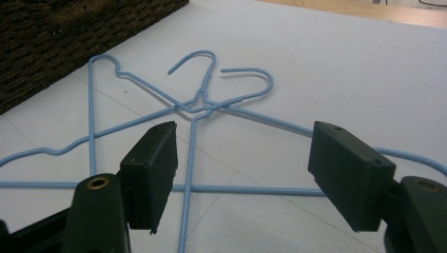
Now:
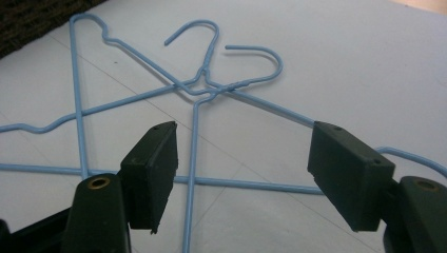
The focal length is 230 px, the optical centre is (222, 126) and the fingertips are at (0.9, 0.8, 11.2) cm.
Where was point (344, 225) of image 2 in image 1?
[340, 225]
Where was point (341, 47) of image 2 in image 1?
[328, 63]
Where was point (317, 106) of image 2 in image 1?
[309, 116]
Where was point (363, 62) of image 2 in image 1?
[351, 73]
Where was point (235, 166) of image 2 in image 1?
[230, 173]
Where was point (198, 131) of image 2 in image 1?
[195, 143]
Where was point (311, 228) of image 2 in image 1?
[306, 228]
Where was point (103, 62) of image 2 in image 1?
[115, 92]
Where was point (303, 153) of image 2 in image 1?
[296, 158]
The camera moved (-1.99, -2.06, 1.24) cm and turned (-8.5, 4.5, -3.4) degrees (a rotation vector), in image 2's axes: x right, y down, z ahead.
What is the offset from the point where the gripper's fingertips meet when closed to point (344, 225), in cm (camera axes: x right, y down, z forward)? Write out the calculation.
In image 1: (340, 225)
Lens distortion: small
Corrected for the turn = (340, 225) rotated by (8.5, -4.5, 3.4) degrees = (308, 190)
Parallax in x = 308 - 344 = -36 px
Pixels from centre = 308 - 222 = 86 px
Depth = (focal length * move right - pixels from centre * move ahead) / parallax = (230 * (-1.99) - 86 * 1.24) / (-36) = (-457.7 - 106.64) / (-36) = -564.34 / (-36) = 15.7 cm
Right of the camera = (x - centre x) * depth / focal length = (344 - 222) * 15.7 / 230 = 8.3 cm
Down from the camera = (y - centre y) * depth / focal length = (225 - 126) * 15.7 / 230 = 6.8 cm
From the fingertips = (right, down, depth) - fingertips = (8.3, 6.8, 15.7) - (0.9, 0.8, 11.2) = (7.4, 6.0, 4.5) cm
Is that point where the fingertips would close? no
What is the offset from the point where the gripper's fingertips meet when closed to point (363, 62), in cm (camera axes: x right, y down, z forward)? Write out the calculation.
In image 1: (351, 73)
Lens distortion: small
Corrected for the turn = (351, 73) rotated by (8.5, -4.5, 3.4) degrees = (337, 46)
Parallax in x = 337 - 363 = -26 px
Pixels from centre = 337 - 222 = 115 px
Depth = (focal length * move right - pixels from centre * move ahead) / parallax = (230 * (-1.99) - 115 * 1.24) / (-26) = (-457.7 - 142.6) / (-26) = -600.3 / (-26) = 23.1 cm
Right of the camera ~ 14.3 cm
Down from the camera ~ -6.5 cm
From the fingertips = (right, down, depth) - fingertips = (14.3, -6.5, 23.1) - (0.9, 0.8, 11.2) = (13.4, -7.3, 11.9) cm
Is that point where the fingertips would close? no
